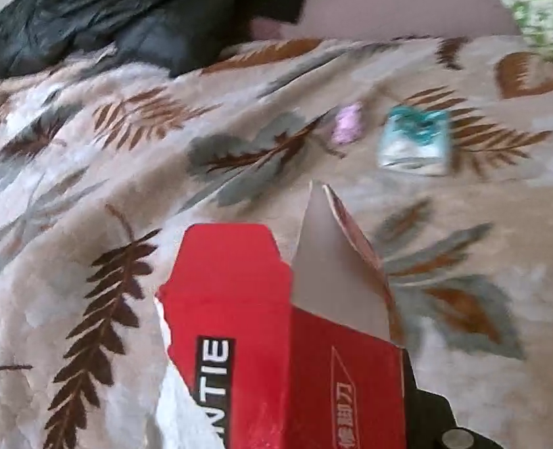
How much distance lies between the teal-and-white wrapper at pixel [416, 142] and the torn red carton at pixel [258, 319], point to point? No need to be exact. Don't use digits.

Twenty-seven centimetres.

Where along the depth axis is the small pink wrapper at pixel [348, 125], counting from the camera? No need to be exact. Don't use digits.

Thirty-four centimetres.

From the small pink wrapper at pixel [348, 125], how far is the spot at pixel [123, 106]? No need to be exact. Don't use digits.

Twenty-nine centimetres.

need distance the spot at pixel [173, 142] to the spot at pixel [508, 217]
No need to be exact. Don't use digits.

Thirty-one centimetres.

Camera-to-spot at pixel [123, 106] range? No need to be exact. Don't use digits.

Forty-seven centimetres.

